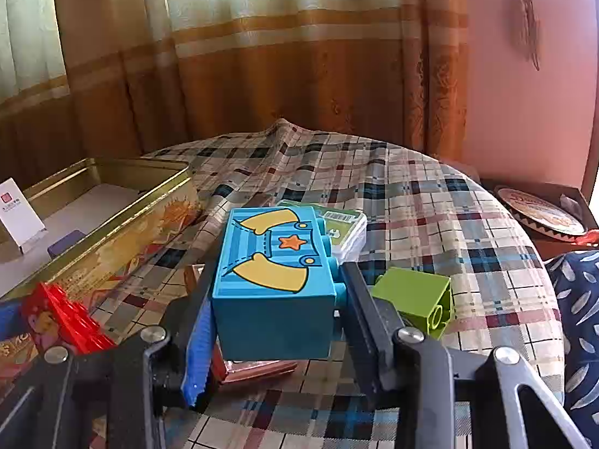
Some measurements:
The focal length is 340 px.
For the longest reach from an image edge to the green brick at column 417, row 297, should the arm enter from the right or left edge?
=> Left
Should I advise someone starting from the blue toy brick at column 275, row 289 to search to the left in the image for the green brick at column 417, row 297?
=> No
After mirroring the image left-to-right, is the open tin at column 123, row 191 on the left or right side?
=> Right
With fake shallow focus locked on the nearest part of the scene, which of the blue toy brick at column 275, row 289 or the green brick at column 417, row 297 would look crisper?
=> The blue toy brick
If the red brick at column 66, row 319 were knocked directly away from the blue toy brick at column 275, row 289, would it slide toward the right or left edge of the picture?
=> Left
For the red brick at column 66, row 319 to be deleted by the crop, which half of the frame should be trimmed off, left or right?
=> Left
